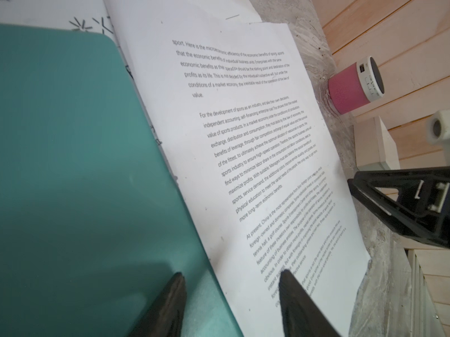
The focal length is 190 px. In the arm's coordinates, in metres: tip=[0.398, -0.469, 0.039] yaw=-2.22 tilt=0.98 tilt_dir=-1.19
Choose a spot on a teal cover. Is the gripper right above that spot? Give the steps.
Teal cover: pixel (82, 235)
Going straight down, the gripper lands at: (208, 277)
Gap right in the picture: about -0.062 m
Gap up in the picture: about 0.021 m
Picture right, in the arm's axes = (cos(yaw), sin(yaw)) = (cos(-2.22), sin(-2.22)) = (-0.605, -0.797)
Picture up, in the arm's axes = (-sin(yaw), cos(yaw)) = (0.797, -0.605)
Move = gap right * picture right + gap up * picture up = -0.062 * (-0.605, -0.797) + 0.021 * (0.797, -0.605) = (0.054, 0.037) m
Goal = tip + move = (0.398, -0.469) + (0.054, 0.037) = (0.452, -0.432) m
Length of the move = sqrt(0.054^2 + 0.037^2) = 0.065 m
Lined up (within 0.02 m)? 0.065 >= 0.02, so no
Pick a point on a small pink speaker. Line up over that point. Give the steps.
Small pink speaker: pixel (356, 86)
Going straight down, the gripper lands at: (208, 277)
Gap right in the picture: about 0.217 m
Gap up in the picture: about 0.219 m
Picture right, in the arm's axes = (cos(yaw), sin(yaw)) = (cos(-2.22), sin(-2.22)) = (-0.605, -0.797)
Picture up, in the arm's axes = (-sin(yaw), cos(yaw)) = (0.797, -0.605)
Move = gap right * picture right + gap up * picture up = 0.217 * (-0.605, -0.797) + 0.219 * (0.797, -0.605) = (0.043, -0.305) m
Goal = tip + move = (0.398, -0.469) + (0.043, -0.305) = (0.441, -0.774) m
Length of the move = sqrt(0.043^2 + (-0.305)^2) = 0.308 m
Lined up before moving (within 0.02 m)? 0.308 >= 0.02, so no
